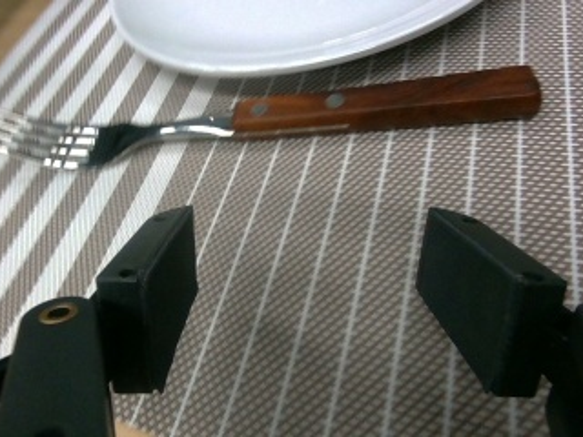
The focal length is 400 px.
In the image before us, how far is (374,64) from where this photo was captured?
15.3 cm

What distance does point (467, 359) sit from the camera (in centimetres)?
7.7

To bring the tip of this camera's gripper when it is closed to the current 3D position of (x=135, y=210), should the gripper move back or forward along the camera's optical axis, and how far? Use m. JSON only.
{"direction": "forward", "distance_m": 0.029}

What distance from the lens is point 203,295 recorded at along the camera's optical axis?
0.119m

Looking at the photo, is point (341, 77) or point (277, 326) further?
point (341, 77)

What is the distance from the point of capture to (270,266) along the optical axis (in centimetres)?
12.0

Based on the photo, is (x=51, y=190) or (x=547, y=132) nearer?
(x=547, y=132)

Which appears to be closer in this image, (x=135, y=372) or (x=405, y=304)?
(x=135, y=372)

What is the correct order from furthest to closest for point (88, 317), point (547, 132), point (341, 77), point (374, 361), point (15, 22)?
point (15, 22), point (341, 77), point (547, 132), point (374, 361), point (88, 317)

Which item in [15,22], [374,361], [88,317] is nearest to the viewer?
[88,317]

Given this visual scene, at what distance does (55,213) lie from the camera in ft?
0.492

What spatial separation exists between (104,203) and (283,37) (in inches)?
3.96

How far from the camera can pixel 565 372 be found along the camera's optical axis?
0.210 feet

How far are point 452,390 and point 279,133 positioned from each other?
0.097 metres

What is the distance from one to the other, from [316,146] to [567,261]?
7.9cm

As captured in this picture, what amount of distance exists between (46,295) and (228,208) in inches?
2.76

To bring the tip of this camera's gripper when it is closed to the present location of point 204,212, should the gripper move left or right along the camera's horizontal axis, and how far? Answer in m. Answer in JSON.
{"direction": "left", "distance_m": 0.032}

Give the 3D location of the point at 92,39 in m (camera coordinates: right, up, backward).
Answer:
(-0.110, 0.099, -0.211)

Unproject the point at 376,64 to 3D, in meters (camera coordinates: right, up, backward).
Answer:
(0.032, 0.059, -0.153)

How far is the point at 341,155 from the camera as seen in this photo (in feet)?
0.442

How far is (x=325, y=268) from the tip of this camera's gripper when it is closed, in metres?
0.010

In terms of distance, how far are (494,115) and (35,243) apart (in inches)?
6.57

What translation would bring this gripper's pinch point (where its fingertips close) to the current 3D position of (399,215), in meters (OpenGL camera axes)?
(0.030, 0.009, -0.007)

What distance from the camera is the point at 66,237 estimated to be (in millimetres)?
142

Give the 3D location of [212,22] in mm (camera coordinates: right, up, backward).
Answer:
(-38, 94, -186)

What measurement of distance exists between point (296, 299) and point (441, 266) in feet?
0.140

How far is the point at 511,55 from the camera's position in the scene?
14.2cm
